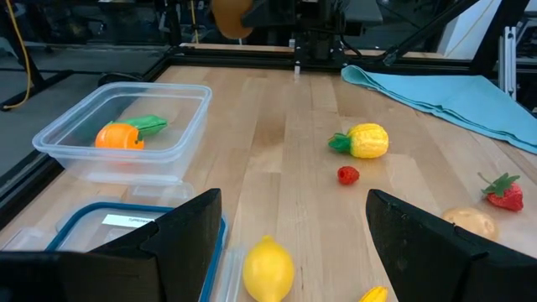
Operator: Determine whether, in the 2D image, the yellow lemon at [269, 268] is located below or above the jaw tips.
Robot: below
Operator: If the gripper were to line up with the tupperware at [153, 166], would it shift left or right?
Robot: left
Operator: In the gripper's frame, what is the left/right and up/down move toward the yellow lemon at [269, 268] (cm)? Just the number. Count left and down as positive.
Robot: 1.1, 9.9
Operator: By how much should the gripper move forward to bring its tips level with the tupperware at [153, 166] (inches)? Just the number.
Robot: 7.4
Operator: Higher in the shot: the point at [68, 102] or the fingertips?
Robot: the point at [68, 102]
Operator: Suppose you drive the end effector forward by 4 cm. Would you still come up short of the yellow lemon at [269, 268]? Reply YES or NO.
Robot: YES
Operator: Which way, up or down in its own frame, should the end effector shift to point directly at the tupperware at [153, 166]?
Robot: down
